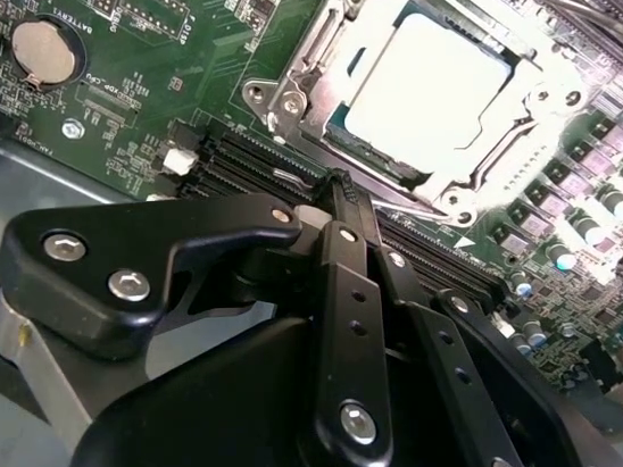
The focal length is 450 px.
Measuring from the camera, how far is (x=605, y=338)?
0.216 m

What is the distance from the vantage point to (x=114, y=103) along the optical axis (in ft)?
0.527

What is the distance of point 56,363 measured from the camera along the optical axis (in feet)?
0.225

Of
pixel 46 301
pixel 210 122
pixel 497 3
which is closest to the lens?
pixel 46 301

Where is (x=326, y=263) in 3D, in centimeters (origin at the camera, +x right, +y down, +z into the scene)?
(0.3, 0.7, 10.3)

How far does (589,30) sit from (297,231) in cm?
11.6

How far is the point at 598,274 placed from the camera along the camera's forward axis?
0.645ft

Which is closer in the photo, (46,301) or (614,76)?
(46,301)

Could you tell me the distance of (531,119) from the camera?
157mm

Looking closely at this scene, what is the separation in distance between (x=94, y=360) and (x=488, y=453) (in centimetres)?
6.4

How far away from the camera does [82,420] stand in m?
0.064

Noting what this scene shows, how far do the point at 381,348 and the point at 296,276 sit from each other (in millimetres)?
36

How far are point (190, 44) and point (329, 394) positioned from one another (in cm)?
12.7

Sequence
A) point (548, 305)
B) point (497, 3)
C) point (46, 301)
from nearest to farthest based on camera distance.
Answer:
point (46, 301)
point (497, 3)
point (548, 305)

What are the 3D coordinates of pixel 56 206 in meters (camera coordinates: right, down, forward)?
(-0.094, -0.010, 0.163)

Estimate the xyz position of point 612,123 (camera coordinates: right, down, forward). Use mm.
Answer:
(106, -39, 157)

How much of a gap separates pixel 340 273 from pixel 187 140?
0.078 metres

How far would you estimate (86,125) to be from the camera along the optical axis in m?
0.165

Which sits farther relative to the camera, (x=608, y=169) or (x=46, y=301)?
(x=608, y=169)

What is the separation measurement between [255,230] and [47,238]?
4.4cm

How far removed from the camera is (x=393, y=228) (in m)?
0.182

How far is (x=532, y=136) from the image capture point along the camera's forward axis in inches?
6.40
